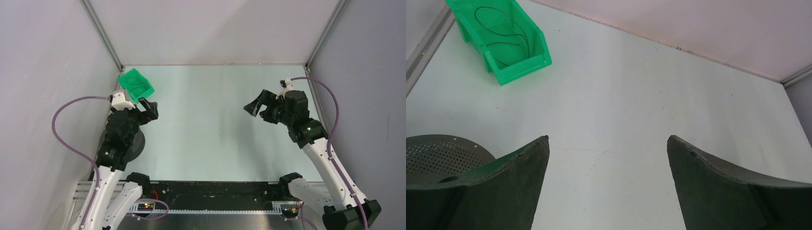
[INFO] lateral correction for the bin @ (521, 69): left
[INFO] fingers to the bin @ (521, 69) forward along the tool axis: 0.258 m
